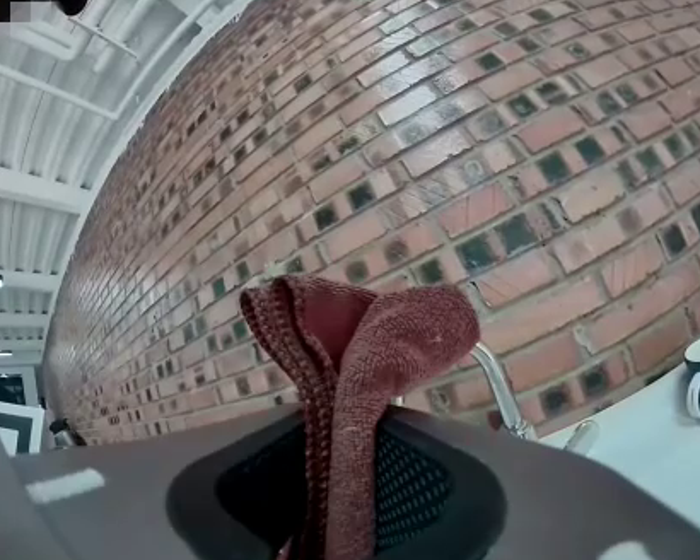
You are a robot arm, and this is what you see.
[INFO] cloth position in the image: x=367, y=359
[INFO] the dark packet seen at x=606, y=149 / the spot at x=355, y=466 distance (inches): can't see any dark packet
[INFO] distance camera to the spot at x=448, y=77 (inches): 15.3
